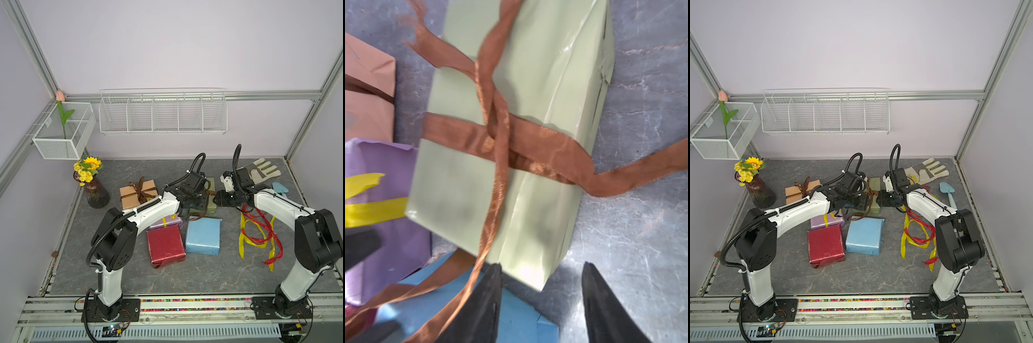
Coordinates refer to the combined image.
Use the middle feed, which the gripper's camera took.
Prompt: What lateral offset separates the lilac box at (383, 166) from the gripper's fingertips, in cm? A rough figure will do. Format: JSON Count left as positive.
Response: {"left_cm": 16}

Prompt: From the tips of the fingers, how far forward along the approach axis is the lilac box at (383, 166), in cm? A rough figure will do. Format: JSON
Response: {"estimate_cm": 10}

